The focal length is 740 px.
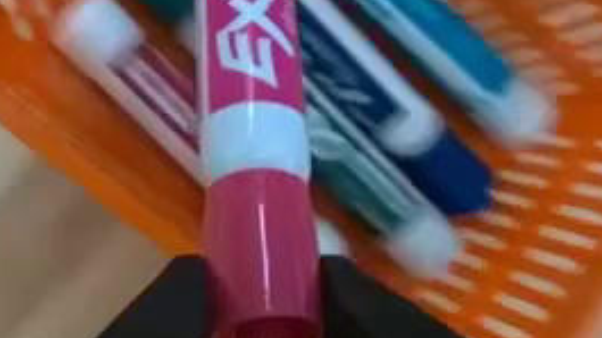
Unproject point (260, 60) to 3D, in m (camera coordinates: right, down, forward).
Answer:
(-0.007, -0.017, 0.114)

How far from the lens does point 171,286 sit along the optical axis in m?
0.092

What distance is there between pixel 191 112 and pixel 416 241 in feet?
0.213

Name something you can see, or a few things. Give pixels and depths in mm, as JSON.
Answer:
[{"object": "magenta-and-white Expo marker", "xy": [248, 46], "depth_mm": 115}, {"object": "orange tray", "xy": [557, 46], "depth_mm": 200}]

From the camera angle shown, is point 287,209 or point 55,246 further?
point 55,246

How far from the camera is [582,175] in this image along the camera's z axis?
0.646 feet

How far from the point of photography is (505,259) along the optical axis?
0.635ft

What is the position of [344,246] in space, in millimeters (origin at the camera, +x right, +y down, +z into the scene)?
(11, 20, 198)

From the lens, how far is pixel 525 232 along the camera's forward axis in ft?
0.641

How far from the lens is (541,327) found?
0.580 ft

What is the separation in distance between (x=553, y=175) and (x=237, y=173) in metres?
0.122

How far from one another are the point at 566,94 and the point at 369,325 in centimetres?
14.6

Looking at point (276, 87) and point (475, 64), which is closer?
point (276, 87)

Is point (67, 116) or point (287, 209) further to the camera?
point (67, 116)

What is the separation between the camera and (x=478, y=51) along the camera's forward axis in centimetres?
18.8

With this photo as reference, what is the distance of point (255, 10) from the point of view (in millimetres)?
118

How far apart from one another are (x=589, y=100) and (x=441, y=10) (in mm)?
52

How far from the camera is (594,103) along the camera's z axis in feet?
0.675
